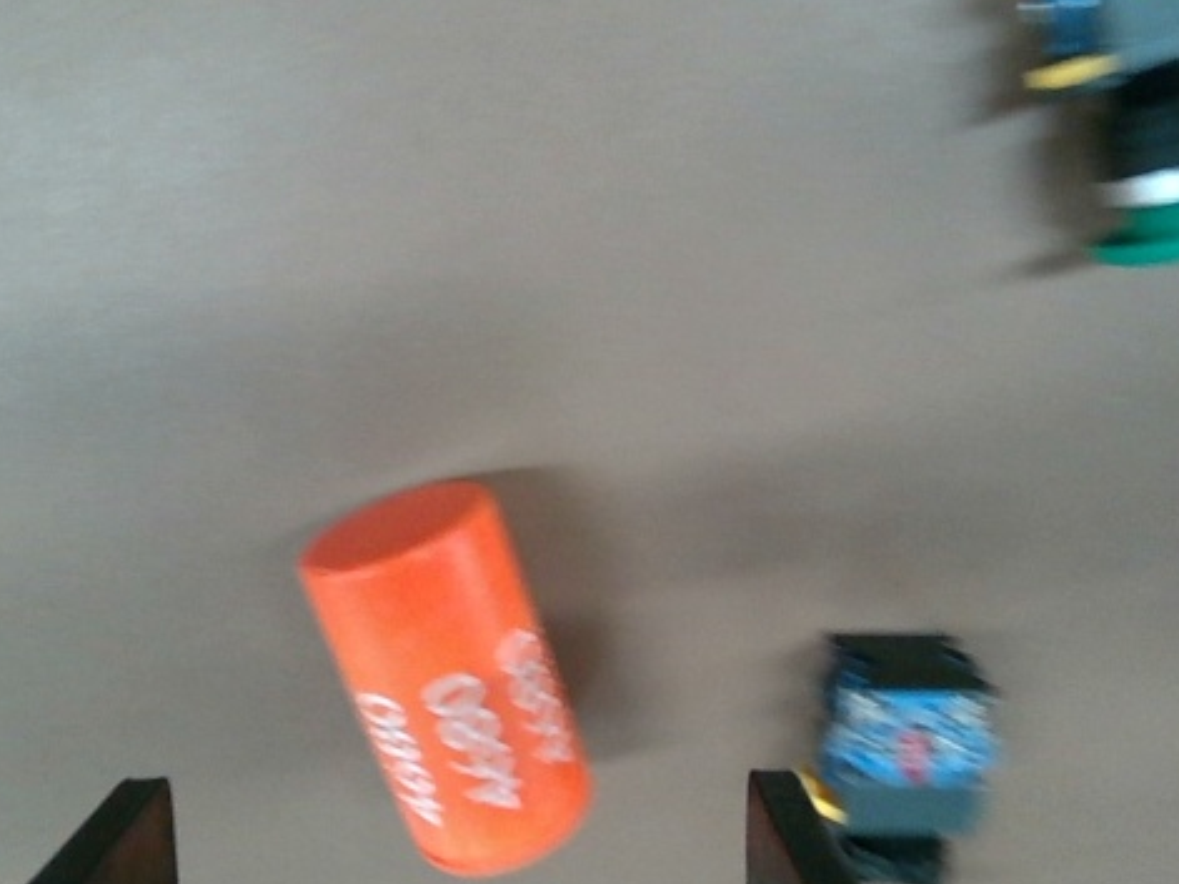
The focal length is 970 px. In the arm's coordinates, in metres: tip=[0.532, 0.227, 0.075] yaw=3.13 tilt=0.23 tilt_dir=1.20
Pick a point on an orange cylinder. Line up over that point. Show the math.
Orange cylinder: at (446, 677)
Going straight down, the gripper lands at: (500, 643)
Gap right in the picture ≈ -0.011 m
Gap up in the picture ≈ -0.006 m
Picture right, in the arm's axes = (cos(yaw), sin(yaw)) = (cos(3.13), sin(3.13)) = (-1.000, 0.012)
Picture up, in the arm's axes = (-sin(yaw), cos(yaw)) = (-0.012, -1.000)
Move = gap right × picture right + gap up × picture up = -0.011 × (-1.000, 0.012) + (-0.006) × (-0.012, -1.000) = (0.011, 0.006) m
Goal = tip + move = (0.532, 0.227) + (0.011, 0.006) = (0.543, 0.233) m
Length of the move = √(0.011² + 0.006²) = 0.013 m
Lined up before the move (within 0.02 m)? 0.013 < 0.02, so yes
